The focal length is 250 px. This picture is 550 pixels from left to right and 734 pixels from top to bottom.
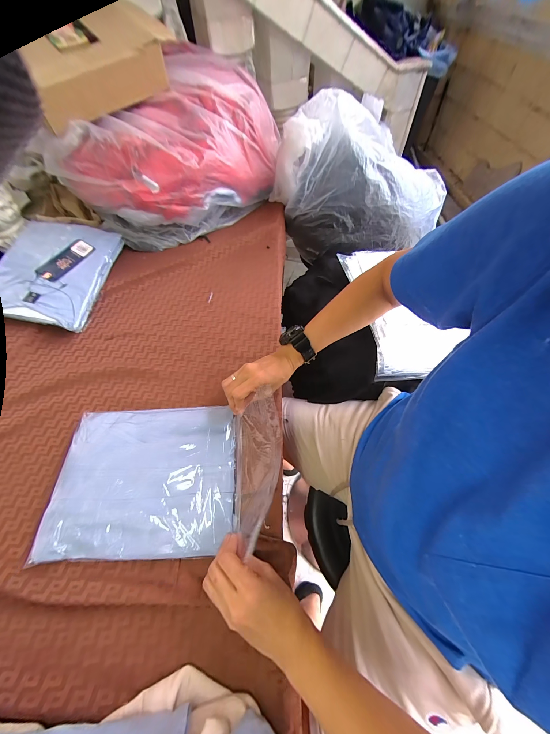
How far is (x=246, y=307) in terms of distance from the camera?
0.576m

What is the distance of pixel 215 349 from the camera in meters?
0.521

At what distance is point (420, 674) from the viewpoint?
0.304 m

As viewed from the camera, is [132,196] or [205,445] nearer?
[205,445]

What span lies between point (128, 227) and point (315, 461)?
0.703 metres

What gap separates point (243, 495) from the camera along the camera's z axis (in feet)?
1.228

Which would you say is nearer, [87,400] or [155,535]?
[155,535]

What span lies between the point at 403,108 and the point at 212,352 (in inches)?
43.76

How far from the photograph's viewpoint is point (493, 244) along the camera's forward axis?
0.190 meters

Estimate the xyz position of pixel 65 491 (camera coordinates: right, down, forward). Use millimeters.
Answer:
(-305, 182, 359)

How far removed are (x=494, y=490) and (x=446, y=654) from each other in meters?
0.271

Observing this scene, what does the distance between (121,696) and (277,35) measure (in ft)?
4.261

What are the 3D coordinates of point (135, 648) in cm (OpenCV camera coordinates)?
(-17.0, 34.3, 30.1)

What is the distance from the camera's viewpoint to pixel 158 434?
0.409m

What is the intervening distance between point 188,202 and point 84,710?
31.98 inches

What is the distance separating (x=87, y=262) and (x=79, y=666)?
0.679 metres

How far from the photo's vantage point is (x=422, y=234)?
0.702 meters

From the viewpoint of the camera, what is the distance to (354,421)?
0.499 metres

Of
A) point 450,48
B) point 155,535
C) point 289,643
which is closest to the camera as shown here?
point 289,643

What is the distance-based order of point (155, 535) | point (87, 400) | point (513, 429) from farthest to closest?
point (87, 400)
point (155, 535)
point (513, 429)

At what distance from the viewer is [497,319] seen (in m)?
0.186

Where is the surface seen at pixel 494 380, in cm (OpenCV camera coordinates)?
(18.1, 1.1, 20.4)

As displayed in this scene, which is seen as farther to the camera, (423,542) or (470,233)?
(423,542)
